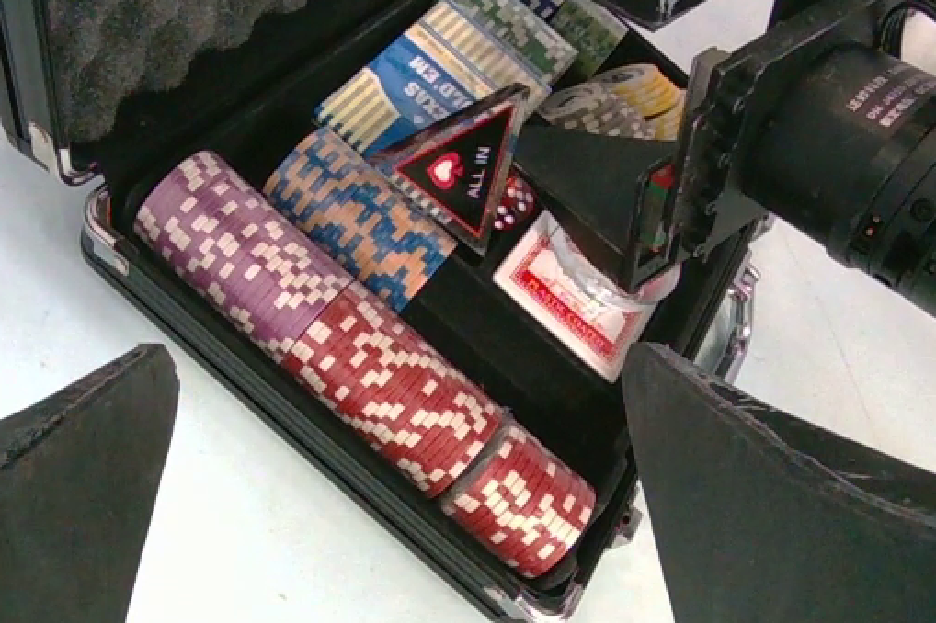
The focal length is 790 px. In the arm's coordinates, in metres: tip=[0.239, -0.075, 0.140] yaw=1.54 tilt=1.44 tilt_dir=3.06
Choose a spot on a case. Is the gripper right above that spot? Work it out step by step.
Case: at (251, 92)
Spot straight below the gripper: (237, 526)
Gap right in the image ≈ -0.021 m
Gap up in the image ≈ 0.148 m
Image right, in the arm's axes = (cos(yaw), sin(yaw)) = (cos(1.54), sin(1.54)) = (0.031, 1.000)
Image up, in the arm's axes = (-sin(yaw), cos(yaw)) = (-1.000, 0.031)
Move = gap right × image right + gap up × image up = -0.021 × (0.031, 1.000) + 0.148 × (-1.000, 0.031) = (-0.149, -0.016) m
Target = tip + move = (0.239, -0.075) + (-0.149, -0.016) = (0.090, -0.091) m
Length of the move = √((-0.149)² + (-0.016)²) = 0.150 m
Lined up (within 0.02 m)? 0.150 ≥ 0.02, so no
